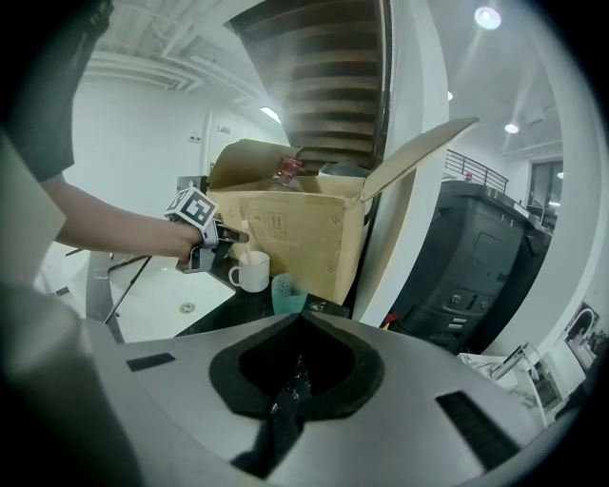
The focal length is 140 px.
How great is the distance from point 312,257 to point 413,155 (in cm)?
29.2

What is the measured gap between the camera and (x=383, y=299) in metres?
0.521

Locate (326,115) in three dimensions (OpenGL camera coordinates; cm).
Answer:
(31.1, 151.3, -141.7)

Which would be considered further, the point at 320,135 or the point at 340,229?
the point at 320,135

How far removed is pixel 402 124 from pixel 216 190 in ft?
3.761

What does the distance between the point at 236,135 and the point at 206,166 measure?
930 mm

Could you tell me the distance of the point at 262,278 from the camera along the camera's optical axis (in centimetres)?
36.0

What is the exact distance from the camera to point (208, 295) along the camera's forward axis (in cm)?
35.4

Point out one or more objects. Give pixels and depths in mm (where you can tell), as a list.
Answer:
- toothbrush (245, 246)
- white cup (252, 272): 340 mm

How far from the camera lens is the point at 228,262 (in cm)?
48.6

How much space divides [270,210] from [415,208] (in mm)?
449

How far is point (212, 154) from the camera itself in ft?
6.941

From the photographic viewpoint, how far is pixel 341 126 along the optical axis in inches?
58.31

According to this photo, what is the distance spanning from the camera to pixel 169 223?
0.206 m

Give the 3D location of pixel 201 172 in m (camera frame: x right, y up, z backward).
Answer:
(-1.721, 1.156, -2.054)

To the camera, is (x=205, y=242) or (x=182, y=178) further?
(x=182, y=178)

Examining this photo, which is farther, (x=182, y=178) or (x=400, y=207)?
(x=182, y=178)

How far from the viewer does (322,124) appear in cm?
155.7
